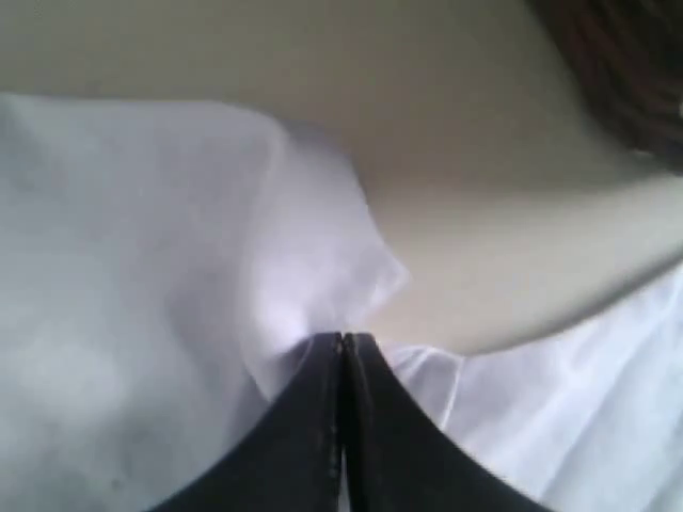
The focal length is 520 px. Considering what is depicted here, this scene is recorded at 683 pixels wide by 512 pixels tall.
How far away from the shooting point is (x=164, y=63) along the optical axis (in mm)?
149

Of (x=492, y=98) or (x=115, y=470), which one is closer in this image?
(x=115, y=470)

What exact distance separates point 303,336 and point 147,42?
3.70 inches

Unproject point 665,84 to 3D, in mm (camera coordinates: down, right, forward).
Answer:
(-34, 75, 122)

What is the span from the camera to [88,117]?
143 millimetres

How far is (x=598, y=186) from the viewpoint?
0.479ft

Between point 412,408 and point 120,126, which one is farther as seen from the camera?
point 120,126

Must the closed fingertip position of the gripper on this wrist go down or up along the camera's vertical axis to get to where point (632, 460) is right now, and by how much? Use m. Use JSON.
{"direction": "down", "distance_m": 0.023}

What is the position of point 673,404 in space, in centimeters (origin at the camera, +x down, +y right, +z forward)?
(4.3, 8.3, 13.2)

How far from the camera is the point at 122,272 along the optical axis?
5.23 inches

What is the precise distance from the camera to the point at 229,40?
15.2 cm

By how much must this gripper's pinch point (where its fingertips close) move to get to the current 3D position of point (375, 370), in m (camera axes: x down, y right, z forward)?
(-0.006, 0.005, -0.023)

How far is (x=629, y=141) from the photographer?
14.2 cm

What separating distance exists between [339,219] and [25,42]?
10.1cm

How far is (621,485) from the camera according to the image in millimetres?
126

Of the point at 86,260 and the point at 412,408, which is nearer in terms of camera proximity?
the point at 412,408

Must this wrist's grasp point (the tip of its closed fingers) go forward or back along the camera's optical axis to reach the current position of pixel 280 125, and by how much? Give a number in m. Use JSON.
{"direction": "forward", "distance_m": 0.026}

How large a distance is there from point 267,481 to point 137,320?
0.078 meters

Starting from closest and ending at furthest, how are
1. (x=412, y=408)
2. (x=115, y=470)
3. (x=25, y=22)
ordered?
(x=412, y=408) < (x=115, y=470) < (x=25, y=22)

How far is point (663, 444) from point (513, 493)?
9.2 centimetres

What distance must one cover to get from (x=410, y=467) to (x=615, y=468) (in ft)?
0.284

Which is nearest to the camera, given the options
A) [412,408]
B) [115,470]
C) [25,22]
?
[412,408]

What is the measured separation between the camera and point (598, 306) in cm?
13.7

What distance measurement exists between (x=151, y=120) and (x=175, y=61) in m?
0.019

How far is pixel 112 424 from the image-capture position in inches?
4.86

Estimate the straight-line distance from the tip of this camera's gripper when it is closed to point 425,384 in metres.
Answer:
0.022

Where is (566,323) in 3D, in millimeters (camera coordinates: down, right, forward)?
(23, 58, 136)
